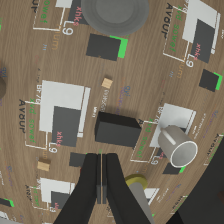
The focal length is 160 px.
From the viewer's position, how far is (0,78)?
0.31 m

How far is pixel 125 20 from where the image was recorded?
0.31 m

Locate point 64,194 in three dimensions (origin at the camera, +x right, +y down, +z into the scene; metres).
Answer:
(-0.164, 0.288, 0.475)

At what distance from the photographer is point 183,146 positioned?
41.6 cm

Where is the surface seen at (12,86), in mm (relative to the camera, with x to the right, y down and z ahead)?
(-243, -67, 331)

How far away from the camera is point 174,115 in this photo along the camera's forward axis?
16.34 inches

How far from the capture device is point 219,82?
0.40 metres

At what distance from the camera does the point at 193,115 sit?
1.387 ft

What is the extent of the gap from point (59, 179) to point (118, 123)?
0.28 m

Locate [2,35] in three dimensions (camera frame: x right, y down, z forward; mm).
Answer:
(-259, -191, 283)

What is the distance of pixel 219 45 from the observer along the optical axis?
0.35 metres

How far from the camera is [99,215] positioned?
1.770 feet

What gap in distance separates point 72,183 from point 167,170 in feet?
1.06

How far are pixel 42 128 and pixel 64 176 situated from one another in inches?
6.87

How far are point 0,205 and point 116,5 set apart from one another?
2.738 feet

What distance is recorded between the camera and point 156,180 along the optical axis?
1.635 ft
